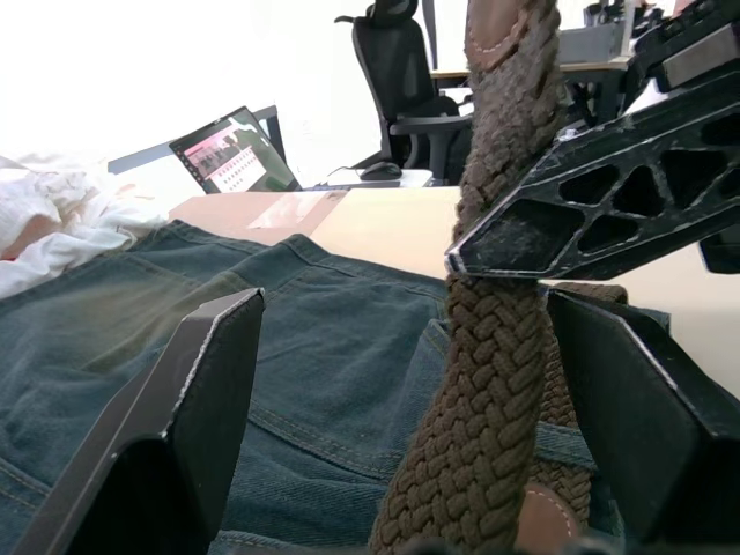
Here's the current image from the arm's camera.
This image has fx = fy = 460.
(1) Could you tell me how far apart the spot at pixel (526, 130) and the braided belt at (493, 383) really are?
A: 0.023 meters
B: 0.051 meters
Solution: B
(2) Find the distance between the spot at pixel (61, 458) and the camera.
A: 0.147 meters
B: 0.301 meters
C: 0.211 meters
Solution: C
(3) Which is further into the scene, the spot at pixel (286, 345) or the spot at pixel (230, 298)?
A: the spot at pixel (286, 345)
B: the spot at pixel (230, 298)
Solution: A
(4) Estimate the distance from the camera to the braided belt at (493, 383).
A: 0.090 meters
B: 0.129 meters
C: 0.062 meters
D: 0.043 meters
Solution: A
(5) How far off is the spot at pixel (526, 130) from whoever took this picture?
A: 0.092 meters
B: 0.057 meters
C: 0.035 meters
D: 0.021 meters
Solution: A
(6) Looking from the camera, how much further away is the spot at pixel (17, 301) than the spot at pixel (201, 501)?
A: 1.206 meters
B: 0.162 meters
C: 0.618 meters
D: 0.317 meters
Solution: D
